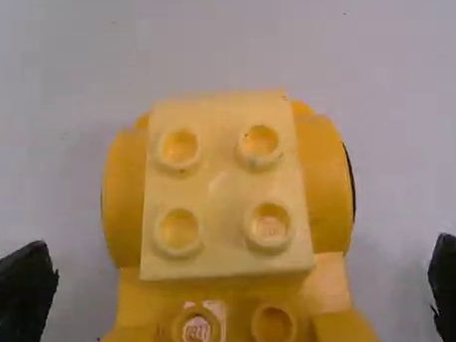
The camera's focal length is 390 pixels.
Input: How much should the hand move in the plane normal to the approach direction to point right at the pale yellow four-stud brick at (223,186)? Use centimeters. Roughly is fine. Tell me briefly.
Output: I'd say 0 centimeters to the left and 3 centimeters up.
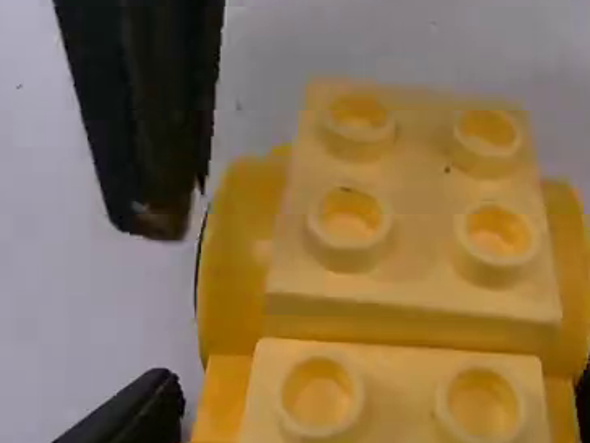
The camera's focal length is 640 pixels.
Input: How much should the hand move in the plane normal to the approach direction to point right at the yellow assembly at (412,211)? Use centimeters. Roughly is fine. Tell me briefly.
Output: I'd say 0 centimeters to the right and 4 centimeters up.
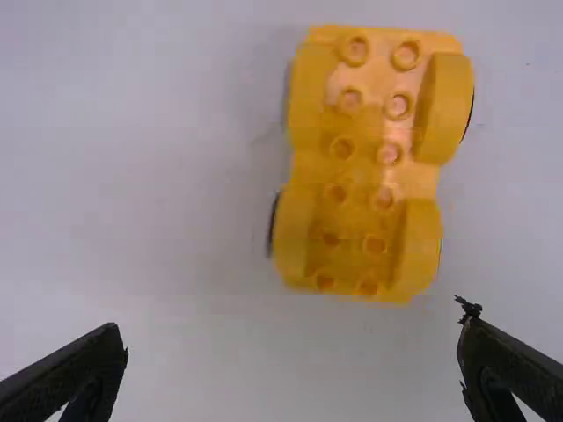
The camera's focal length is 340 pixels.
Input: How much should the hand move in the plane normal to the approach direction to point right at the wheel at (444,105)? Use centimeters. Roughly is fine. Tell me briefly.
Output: I'd say 5 centimeters to the right and 6 centimeters up.
